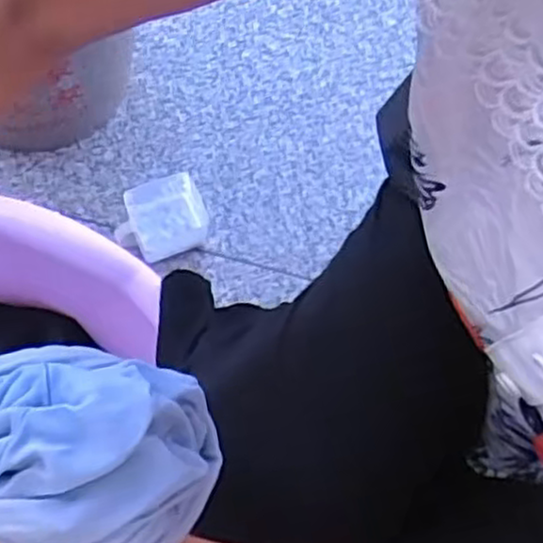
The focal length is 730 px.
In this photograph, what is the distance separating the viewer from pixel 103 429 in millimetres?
242

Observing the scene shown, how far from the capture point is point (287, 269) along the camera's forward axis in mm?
822

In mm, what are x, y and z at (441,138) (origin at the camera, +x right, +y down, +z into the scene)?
(66, -53, 297)

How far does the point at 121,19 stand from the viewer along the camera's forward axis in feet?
0.996

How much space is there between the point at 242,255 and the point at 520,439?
45.1 cm

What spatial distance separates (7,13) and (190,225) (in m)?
0.538

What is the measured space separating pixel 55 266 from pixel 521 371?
0.402m

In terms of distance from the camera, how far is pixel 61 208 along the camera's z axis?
808 millimetres

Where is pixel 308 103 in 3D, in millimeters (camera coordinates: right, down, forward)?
(42, -203, 881)

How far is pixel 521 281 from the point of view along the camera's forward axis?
30.5 cm

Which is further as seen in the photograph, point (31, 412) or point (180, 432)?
point (180, 432)

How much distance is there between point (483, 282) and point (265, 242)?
0.511m

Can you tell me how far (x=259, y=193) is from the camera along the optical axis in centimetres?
84.2

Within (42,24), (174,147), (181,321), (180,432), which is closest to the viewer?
(180,432)

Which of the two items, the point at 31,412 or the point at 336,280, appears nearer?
the point at 31,412

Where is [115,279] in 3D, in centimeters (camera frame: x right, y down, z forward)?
(-13.0, 0.7, 59.0)

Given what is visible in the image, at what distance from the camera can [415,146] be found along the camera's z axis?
0.304 meters

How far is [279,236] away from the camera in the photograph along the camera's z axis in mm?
831

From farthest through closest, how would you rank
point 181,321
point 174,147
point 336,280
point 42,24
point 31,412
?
point 174,147
point 181,321
point 336,280
point 42,24
point 31,412

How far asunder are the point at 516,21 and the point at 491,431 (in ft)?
0.836

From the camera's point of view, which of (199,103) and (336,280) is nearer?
(336,280)

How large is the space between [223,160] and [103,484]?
635 millimetres

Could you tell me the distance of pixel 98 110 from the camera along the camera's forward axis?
2.773 feet
